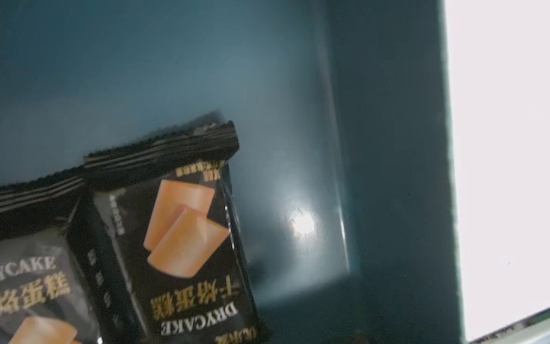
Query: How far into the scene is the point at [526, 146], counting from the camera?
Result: Roughly 9.0 in from the viewpoint.
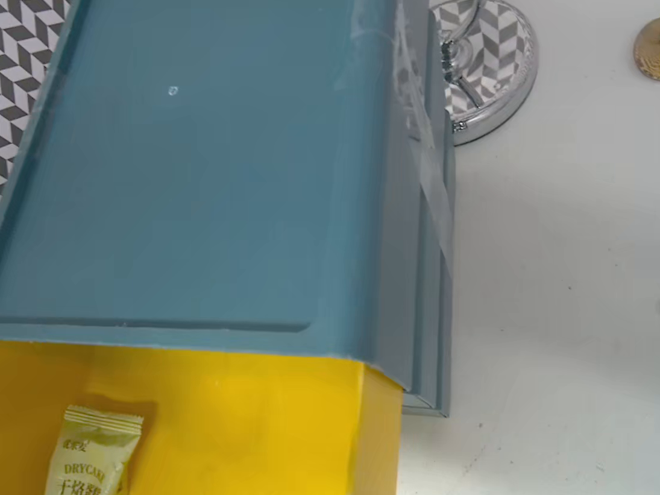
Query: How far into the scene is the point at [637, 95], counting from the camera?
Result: Roughly 14.0 in from the viewpoint.
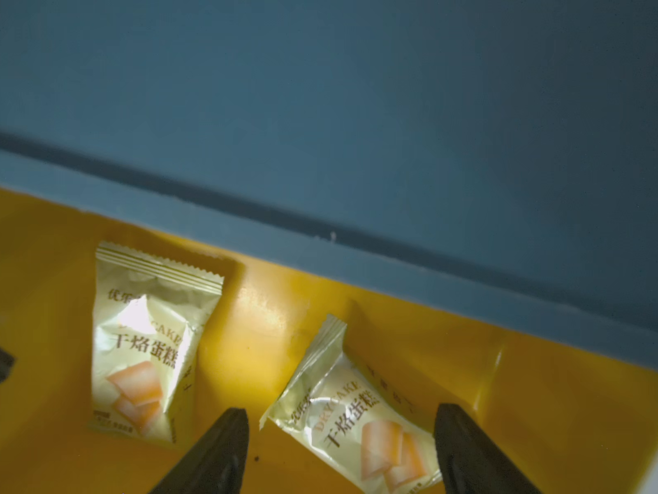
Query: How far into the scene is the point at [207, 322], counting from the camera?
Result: Roughly 5.1 in from the viewpoint.
